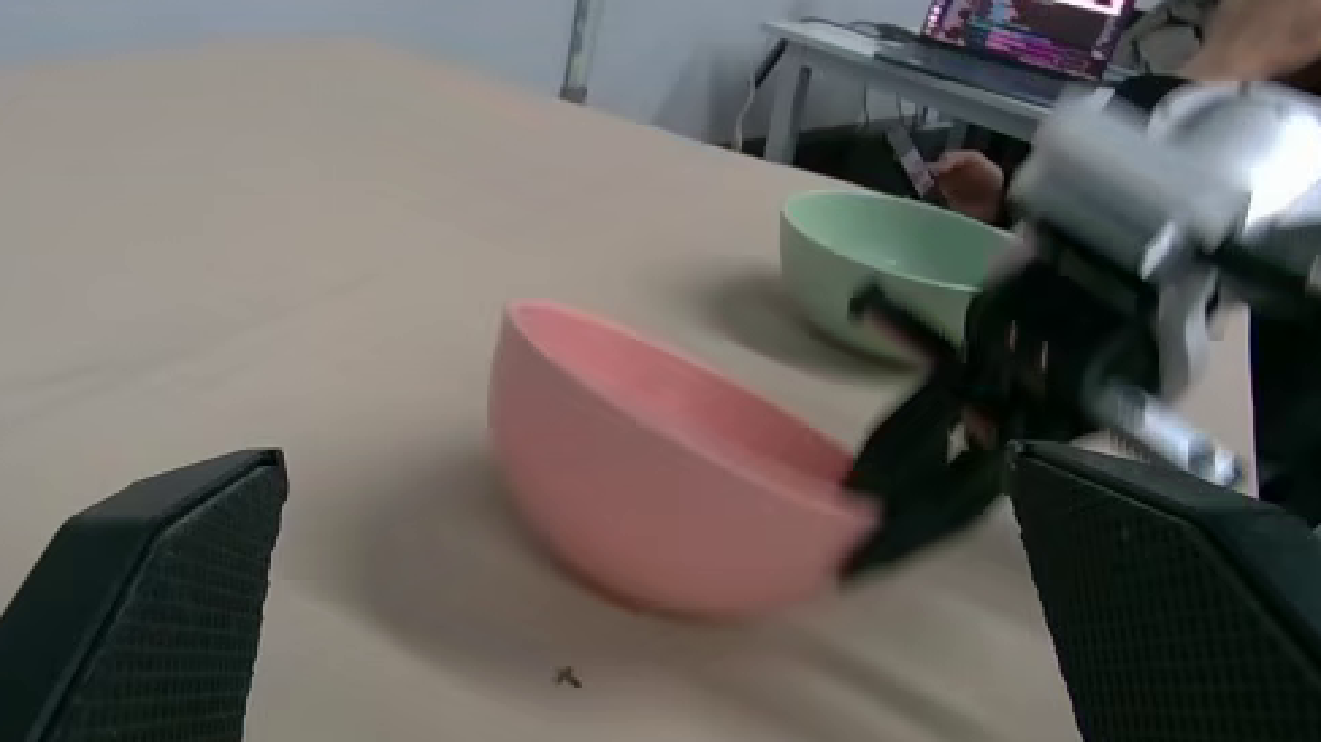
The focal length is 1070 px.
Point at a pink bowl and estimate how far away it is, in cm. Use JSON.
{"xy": [667, 480], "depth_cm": 26.3}
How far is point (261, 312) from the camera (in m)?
0.445
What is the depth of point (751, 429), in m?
0.362
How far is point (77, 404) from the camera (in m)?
0.361
